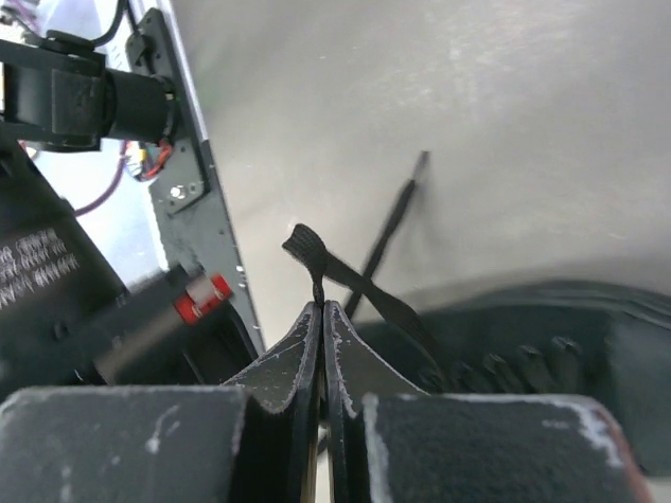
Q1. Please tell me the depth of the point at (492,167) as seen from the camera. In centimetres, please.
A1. It's about 23.5 cm away.

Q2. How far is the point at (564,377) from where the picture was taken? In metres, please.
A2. The camera is 0.179 m from the point at (564,377).

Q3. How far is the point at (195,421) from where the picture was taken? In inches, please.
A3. Its depth is about 1.3 in.

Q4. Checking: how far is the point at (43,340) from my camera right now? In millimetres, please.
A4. Depth: 117 mm.

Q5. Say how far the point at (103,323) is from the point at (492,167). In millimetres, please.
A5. Around 206 mm.

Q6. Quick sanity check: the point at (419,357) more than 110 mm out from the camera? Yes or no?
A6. Yes

